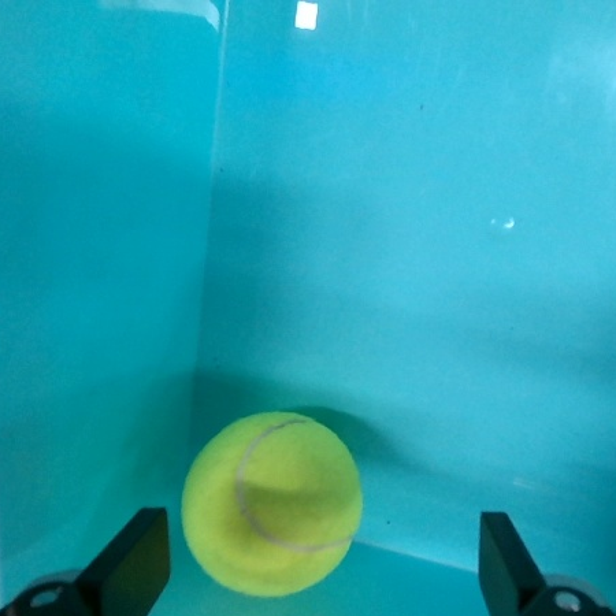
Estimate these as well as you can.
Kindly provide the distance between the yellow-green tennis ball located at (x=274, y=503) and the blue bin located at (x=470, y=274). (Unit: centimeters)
10.5

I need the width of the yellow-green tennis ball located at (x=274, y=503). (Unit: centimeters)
6.2

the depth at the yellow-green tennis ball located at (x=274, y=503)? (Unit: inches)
6.8

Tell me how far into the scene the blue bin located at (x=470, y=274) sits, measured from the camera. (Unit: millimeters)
193

